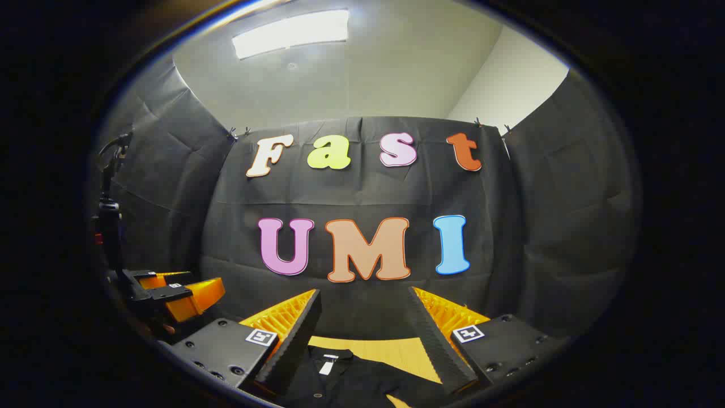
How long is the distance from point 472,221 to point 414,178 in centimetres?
34.9

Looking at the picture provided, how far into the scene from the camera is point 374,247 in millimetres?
754

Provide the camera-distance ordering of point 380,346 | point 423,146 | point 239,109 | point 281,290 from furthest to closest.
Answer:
point 239,109, point 423,146, point 281,290, point 380,346

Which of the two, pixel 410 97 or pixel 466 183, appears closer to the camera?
pixel 466 183

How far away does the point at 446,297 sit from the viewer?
0.68 m

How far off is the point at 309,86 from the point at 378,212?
1.80 meters

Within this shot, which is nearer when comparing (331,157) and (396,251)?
(396,251)

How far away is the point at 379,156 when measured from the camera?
2.843 feet

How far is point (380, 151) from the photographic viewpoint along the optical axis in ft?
2.87

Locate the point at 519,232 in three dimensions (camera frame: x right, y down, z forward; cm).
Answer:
(81.8, 5.7, 68.7)

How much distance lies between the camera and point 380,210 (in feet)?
2.58

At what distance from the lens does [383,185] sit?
82.0cm

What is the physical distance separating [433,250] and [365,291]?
13.44 inches

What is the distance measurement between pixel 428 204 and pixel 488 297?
1.948ft

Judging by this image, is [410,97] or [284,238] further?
[410,97]

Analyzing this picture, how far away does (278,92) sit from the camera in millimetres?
1408

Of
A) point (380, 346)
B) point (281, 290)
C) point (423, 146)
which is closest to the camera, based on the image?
point (380, 346)

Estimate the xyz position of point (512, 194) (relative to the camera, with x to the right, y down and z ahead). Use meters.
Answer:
(0.810, -0.163, 0.722)

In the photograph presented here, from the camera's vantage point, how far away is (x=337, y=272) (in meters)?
0.74

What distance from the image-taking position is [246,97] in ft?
4.42

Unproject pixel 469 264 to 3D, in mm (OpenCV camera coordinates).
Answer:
(489, 211, 702)

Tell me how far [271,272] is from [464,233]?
88.6 cm

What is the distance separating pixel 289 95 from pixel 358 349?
8.091ft
